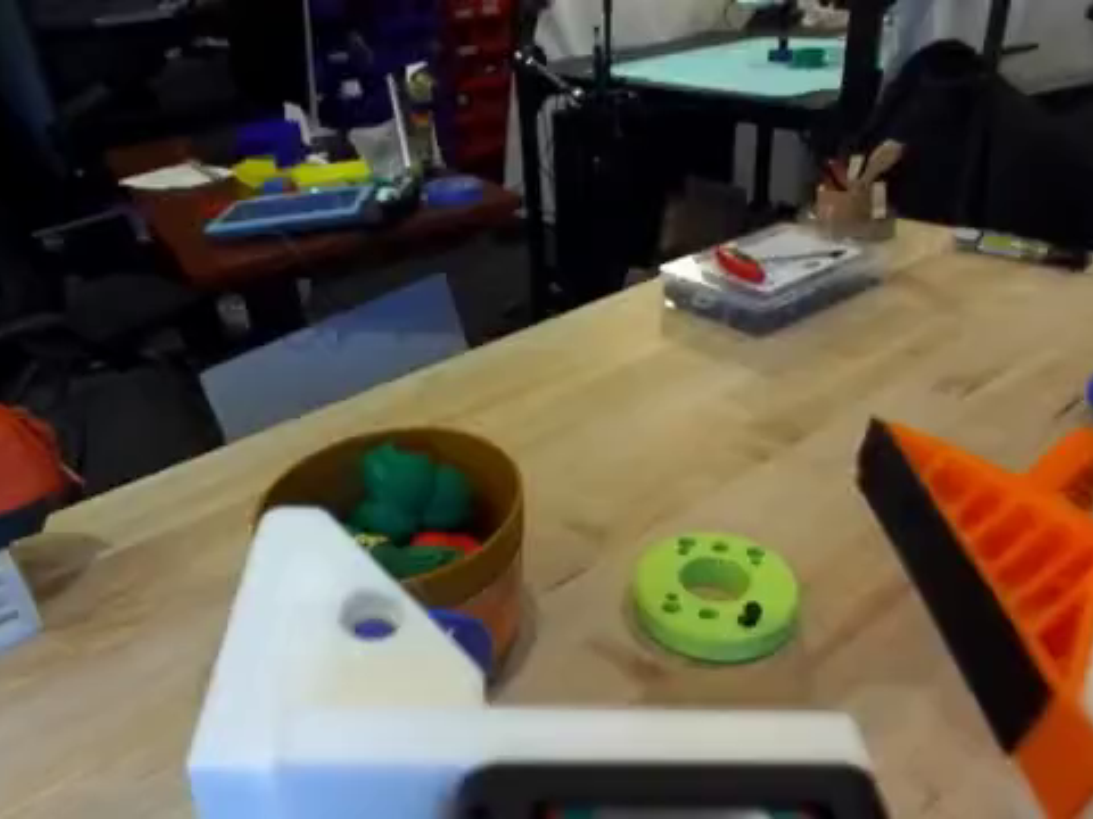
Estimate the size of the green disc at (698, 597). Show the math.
Physical size ≈ 8.5 cm
Endpoints: (634, 597), (798, 597)
Apparent size = 798 − 634 = 164 px
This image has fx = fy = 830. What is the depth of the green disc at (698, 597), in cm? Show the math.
Distance from the camera = focal length × physical size / apparent size = 830 × 8.5 / 164 = 43.0 cm
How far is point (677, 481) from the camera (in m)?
0.572
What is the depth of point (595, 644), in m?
0.446
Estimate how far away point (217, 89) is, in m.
3.289
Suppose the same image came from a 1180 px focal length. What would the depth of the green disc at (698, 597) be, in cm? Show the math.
Distance from the camera = focal length × physical size / apparent size = 1180 × 8.5 / 164 = 61.2 cm
